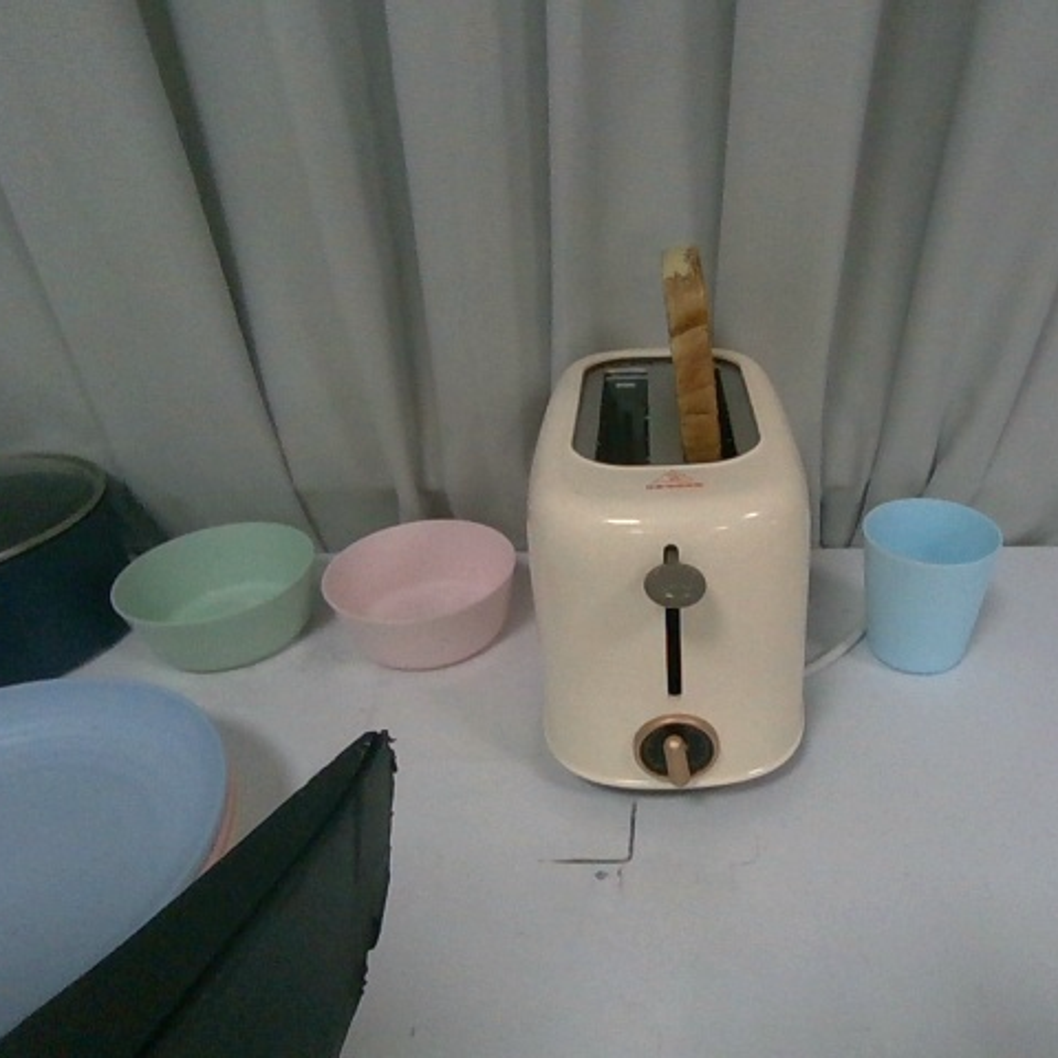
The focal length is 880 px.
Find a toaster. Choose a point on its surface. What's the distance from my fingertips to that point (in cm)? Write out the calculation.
Where the fingertips would meet: pixel (713, 736), depth ≈ 10.0 cm
Toaster: pixel (671, 563), depth ≈ 35.9 cm
Forward = object depth − fingertip depth = 35.9 − 10.0 = 25.9 cm
Right of the fingertips ≈ 0.3 cm
Down from the fingertips ≈ -1.3 cm
Total distance = √(forward² + right² + down²) = √(25.9² + 0.3² + (-1.3)²) = 25.9 cm
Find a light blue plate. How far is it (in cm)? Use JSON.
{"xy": [82, 787], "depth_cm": 44.4}
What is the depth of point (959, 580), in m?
0.474
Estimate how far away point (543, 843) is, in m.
0.412
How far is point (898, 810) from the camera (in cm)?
42.7
